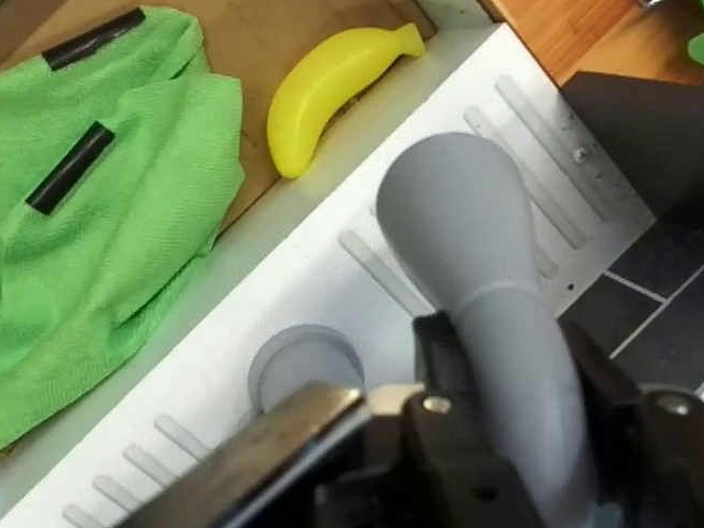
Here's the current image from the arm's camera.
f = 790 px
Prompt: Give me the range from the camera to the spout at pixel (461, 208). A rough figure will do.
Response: approximately 0.17 metres

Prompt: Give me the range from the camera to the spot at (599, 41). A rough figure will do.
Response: approximately 0.33 metres

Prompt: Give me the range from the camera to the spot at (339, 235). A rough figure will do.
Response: approximately 0.33 metres

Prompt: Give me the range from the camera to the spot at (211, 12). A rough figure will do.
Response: approximately 0.39 metres

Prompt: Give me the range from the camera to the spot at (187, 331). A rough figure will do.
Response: approximately 0.33 metres

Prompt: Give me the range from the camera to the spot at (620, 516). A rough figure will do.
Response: approximately 0.12 metres

